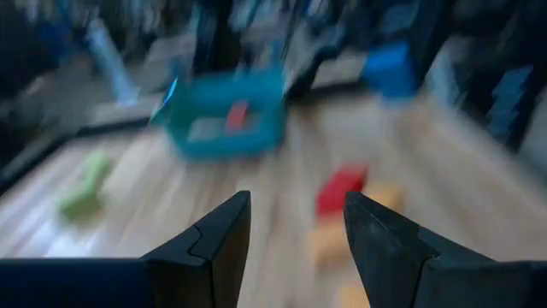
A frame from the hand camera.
**Suppose the photo is turned upside down. Does the red block at column 348, row 180 end up nearer the top than the blue block at column 388, row 73?**
Yes.

**If the camera image were accidentally flipped horizontally twice, which side of the gripper would the red block at column 348, row 180 be on, right or left?**
Right.

